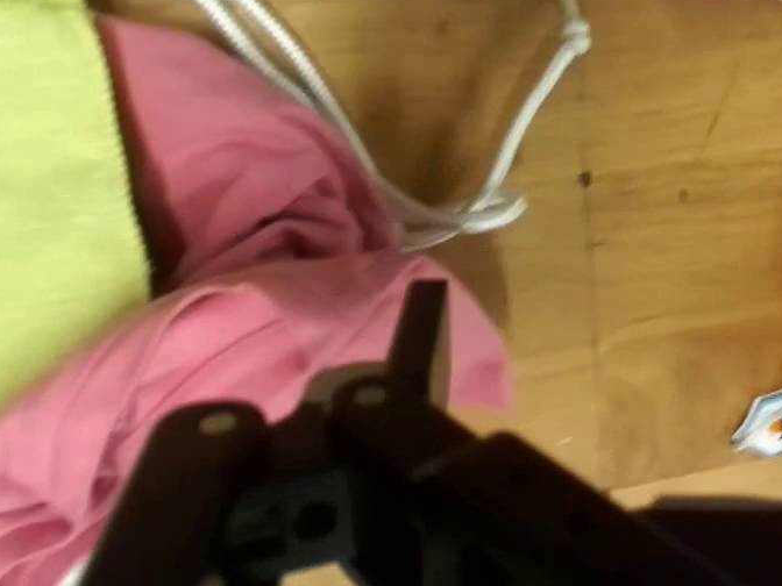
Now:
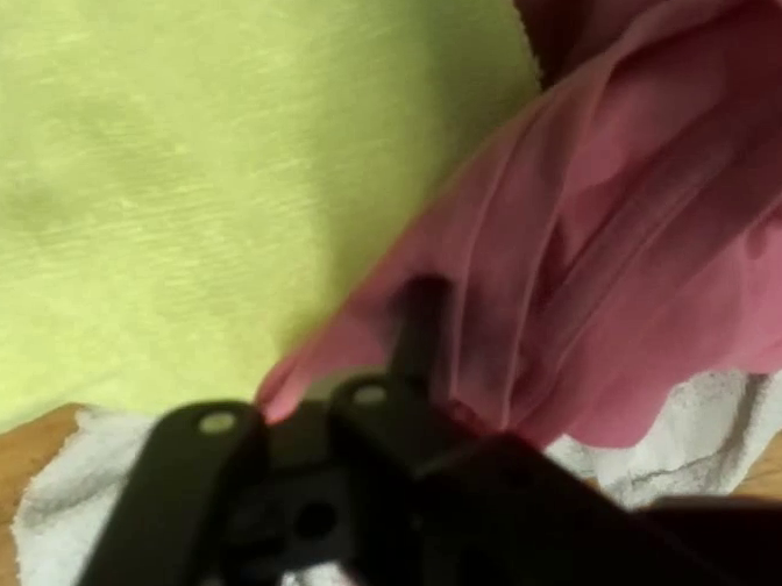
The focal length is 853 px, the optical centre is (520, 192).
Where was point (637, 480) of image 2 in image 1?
hidden
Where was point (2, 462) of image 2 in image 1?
out of view
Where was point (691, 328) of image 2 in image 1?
hidden
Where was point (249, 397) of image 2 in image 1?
out of view
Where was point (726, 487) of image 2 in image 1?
hidden
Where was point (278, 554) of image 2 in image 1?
on the gripper
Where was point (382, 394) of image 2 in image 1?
on the gripper
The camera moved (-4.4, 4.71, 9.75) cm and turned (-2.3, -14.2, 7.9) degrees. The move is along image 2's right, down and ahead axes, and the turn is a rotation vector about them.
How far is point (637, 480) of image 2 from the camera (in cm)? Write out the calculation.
Same point in image 1: hidden, so can't triangulate
Depth by eye ≈ 27.1 cm
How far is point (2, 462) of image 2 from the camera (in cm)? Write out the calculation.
Same point in image 1: out of view, so can't triangulate
Depth by eye ≈ 27.4 cm
